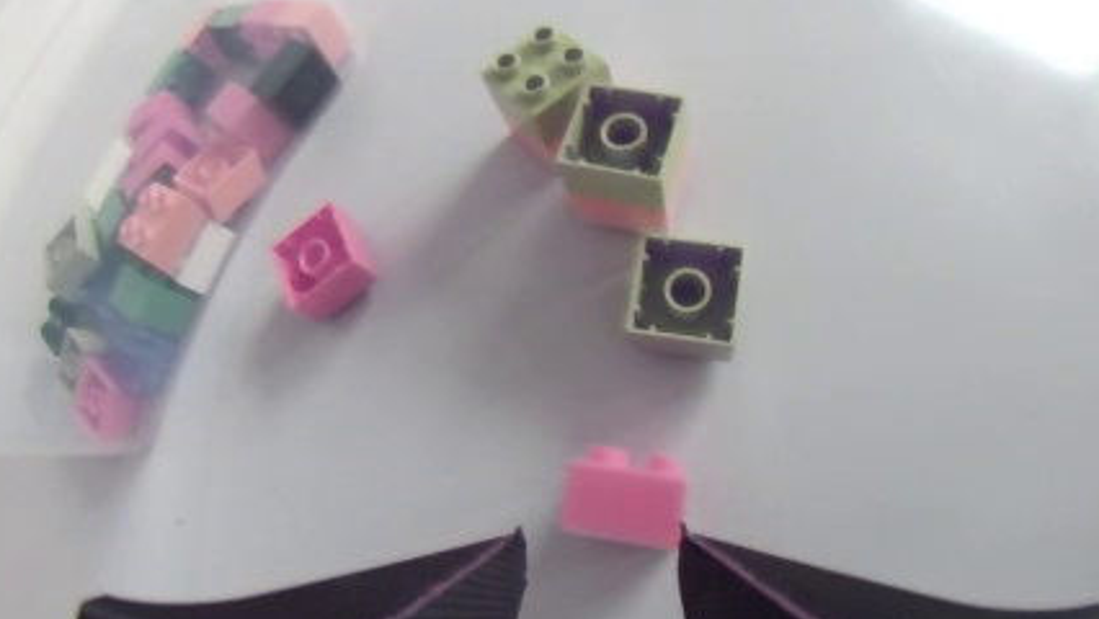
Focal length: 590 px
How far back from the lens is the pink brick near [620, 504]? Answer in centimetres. 14.8
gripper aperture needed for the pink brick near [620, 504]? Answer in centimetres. 1.9
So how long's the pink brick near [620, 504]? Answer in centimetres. 3.1
